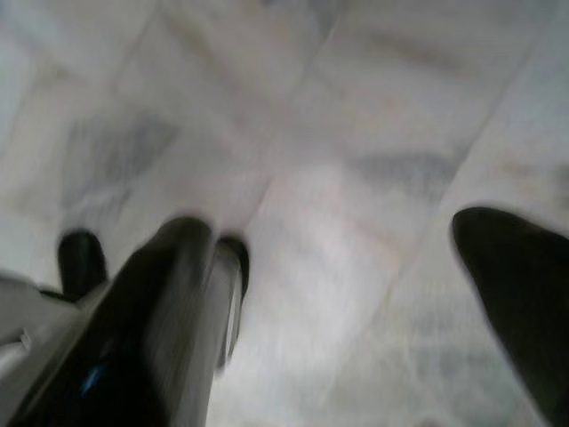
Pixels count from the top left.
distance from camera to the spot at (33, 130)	60.0 centimetres.
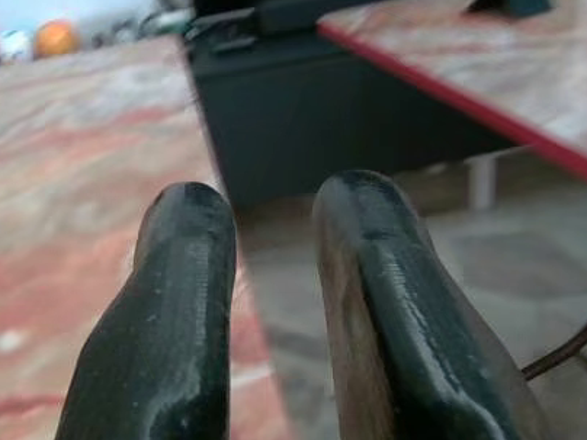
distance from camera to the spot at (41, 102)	66.4 centimetres.
